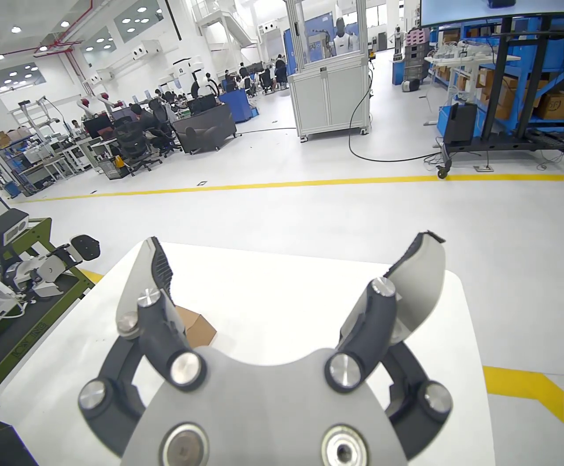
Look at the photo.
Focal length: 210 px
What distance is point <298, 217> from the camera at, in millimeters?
1746
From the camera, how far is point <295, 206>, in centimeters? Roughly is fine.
188
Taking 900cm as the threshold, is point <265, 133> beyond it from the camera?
no
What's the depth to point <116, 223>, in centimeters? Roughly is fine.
254
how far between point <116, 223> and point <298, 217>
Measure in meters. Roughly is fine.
2.25
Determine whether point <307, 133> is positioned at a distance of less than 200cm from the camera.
no
